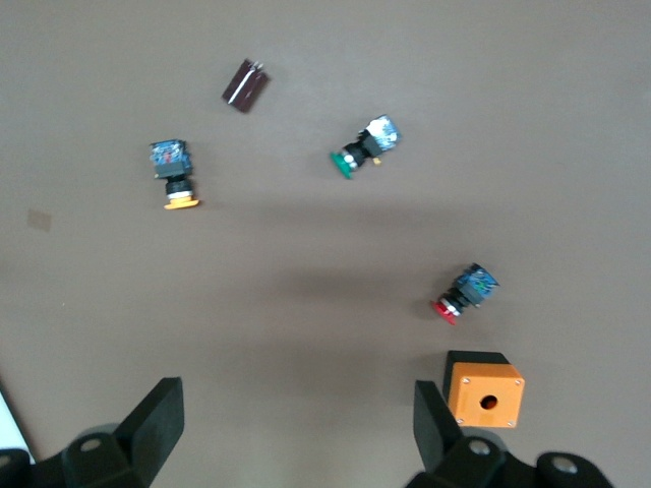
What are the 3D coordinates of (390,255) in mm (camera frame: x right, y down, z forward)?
(79, 13, 504)

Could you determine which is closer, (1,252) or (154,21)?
(154,21)

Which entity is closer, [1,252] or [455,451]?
[455,451]

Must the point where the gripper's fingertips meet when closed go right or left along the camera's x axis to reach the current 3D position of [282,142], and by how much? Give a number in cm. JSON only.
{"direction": "left", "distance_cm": 4.4}

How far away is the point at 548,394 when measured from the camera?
0.550 metres

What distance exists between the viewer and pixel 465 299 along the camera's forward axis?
1.618 ft

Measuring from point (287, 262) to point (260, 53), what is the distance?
25.1 centimetres

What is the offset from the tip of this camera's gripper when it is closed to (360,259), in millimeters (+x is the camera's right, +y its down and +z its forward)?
(52, -42, 342)

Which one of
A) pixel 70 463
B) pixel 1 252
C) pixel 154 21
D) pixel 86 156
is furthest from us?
pixel 1 252

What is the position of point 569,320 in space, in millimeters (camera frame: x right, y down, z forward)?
(322, 101, 521)

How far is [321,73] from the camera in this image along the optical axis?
1.480 feet

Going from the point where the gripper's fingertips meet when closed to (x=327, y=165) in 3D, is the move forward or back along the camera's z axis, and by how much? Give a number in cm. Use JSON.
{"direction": "forward", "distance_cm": 31.3}

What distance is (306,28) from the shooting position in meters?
0.440

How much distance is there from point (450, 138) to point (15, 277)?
59.0 cm

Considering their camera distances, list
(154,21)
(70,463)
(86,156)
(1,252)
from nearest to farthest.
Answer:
(70,463), (154,21), (86,156), (1,252)

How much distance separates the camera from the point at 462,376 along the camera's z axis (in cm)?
47.8

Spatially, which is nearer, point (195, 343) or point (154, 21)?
point (154, 21)

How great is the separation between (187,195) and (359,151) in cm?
20.7

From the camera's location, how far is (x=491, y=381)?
18.73 inches

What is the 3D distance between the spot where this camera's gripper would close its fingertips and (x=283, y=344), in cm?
38.5

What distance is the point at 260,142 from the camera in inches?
18.59

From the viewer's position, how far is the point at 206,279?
517mm

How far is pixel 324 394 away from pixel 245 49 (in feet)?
1.504

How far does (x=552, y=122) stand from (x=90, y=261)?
60.4 cm

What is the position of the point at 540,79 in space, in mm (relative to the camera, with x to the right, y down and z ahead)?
(244, -191, 448)

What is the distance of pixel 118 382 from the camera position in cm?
55.9

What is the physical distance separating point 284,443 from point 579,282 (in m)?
0.467
